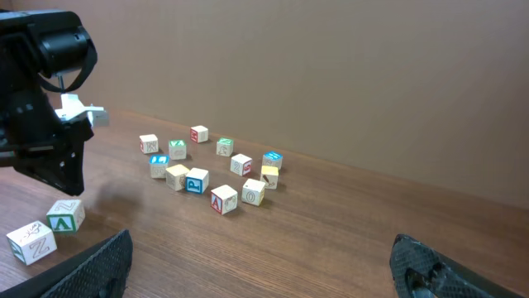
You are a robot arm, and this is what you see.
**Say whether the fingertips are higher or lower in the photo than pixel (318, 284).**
higher

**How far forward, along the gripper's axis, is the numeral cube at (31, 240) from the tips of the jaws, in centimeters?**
14.4 cm

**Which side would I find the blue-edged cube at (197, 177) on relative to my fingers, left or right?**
left

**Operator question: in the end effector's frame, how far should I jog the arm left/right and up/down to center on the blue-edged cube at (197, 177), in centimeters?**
left 10.7 cm and down 15.2 cm

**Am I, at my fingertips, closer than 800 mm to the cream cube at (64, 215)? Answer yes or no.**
yes

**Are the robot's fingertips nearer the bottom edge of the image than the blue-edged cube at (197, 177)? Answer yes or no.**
yes

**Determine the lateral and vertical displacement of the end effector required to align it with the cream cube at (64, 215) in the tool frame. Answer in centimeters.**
left 24.2 cm and down 13.9 cm

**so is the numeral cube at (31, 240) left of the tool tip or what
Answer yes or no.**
yes

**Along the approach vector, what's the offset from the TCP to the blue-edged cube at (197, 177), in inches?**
11.9 in

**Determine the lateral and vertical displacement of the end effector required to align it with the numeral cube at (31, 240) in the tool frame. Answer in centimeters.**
left 24.7 cm and down 13.6 cm

